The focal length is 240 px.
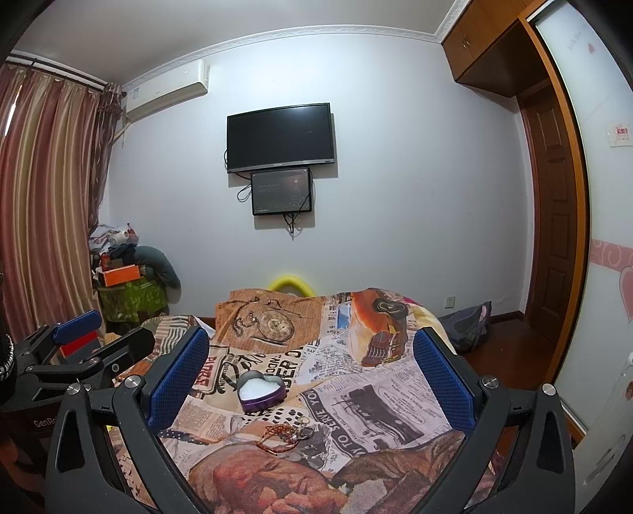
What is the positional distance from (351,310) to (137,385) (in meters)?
0.93

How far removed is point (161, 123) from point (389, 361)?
2271 mm

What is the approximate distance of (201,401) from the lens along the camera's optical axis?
0.41m

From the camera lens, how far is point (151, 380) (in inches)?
2.62

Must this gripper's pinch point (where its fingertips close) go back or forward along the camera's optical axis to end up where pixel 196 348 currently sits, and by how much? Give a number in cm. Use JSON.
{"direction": "back", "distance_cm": 3.4}

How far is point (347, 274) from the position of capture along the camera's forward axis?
1669 millimetres

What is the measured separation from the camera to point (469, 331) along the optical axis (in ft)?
4.40

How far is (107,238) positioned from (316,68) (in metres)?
2.09

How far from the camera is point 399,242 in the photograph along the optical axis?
1.60 meters

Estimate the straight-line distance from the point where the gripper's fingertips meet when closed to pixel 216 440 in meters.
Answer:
0.35

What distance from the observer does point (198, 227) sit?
1.69 m

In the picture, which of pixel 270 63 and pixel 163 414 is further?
pixel 270 63

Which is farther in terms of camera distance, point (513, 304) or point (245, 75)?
point (513, 304)

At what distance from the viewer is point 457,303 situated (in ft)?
5.40

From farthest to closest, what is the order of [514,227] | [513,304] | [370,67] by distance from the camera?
1. [513,304]
2. [514,227]
3. [370,67]

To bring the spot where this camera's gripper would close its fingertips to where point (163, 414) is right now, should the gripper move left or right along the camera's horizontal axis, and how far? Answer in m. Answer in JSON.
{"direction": "left", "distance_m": 0.052}

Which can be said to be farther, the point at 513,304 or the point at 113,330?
the point at 513,304

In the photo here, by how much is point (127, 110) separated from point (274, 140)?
1510 mm

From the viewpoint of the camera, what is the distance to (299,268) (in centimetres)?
168.7

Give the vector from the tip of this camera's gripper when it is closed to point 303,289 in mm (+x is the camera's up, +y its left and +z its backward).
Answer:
(-154, 39, -1544)

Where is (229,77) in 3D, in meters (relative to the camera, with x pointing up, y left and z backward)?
(1.454, 0.628, -1.453)

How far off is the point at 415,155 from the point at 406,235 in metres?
0.57

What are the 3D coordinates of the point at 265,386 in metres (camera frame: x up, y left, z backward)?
(-0.257, 0.088, -0.449)

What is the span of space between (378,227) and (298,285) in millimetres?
677

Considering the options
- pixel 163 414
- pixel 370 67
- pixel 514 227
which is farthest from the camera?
pixel 514 227

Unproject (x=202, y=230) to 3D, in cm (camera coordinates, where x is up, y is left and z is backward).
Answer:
(23.2, 78.7, -168.9)

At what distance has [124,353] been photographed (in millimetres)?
100
